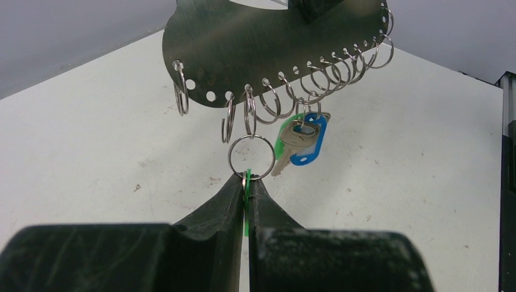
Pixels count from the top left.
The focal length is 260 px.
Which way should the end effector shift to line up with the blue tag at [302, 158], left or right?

right

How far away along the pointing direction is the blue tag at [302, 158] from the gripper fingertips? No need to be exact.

approximately 3 centimetres

